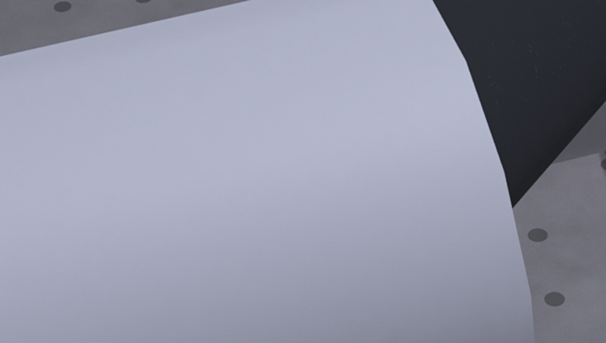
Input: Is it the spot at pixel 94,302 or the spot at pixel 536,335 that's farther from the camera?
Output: spot at pixel 536,335
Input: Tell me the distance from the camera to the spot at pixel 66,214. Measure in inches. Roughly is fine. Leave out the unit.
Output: 16
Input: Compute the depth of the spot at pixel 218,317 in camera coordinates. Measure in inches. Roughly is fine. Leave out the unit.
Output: 16
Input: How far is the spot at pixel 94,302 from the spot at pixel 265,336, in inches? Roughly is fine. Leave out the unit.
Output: 1
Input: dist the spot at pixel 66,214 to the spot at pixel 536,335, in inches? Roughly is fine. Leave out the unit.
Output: 35
